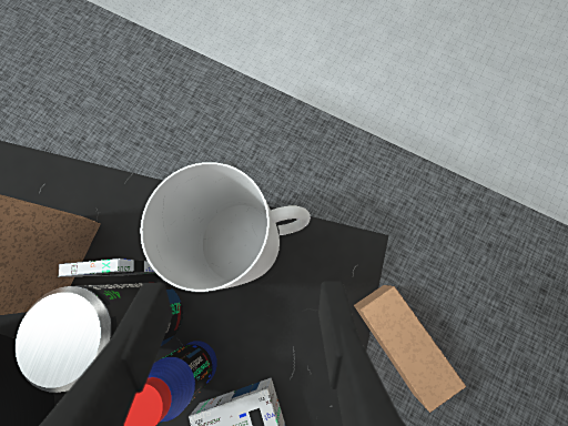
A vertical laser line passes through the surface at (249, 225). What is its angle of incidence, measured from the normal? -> About 0 deg.
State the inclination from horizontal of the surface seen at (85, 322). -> About 0 deg.
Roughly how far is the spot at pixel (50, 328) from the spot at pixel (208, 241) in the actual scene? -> About 15 cm.
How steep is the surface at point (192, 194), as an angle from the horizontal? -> About 89 deg.
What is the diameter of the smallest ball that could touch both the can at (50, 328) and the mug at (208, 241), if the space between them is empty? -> About 4 cm.
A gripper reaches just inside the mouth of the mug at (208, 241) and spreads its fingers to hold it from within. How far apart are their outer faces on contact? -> About 9 cm.
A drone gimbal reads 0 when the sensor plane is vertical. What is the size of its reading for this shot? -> About 77 deg.
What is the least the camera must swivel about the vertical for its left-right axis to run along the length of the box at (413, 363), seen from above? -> About 57 deg.
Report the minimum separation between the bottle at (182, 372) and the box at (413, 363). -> About 15 cm.
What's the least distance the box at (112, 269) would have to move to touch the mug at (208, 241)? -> About 4 cm.
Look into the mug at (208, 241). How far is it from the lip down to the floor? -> About 11 cm.
